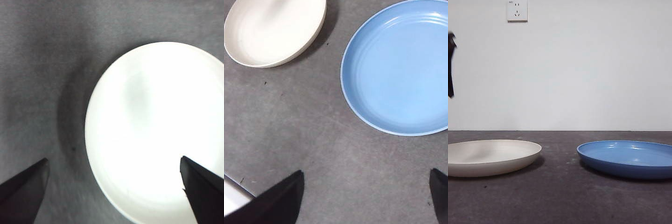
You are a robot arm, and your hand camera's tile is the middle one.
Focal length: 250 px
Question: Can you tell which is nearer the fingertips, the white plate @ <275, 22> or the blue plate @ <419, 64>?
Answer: The blue plate

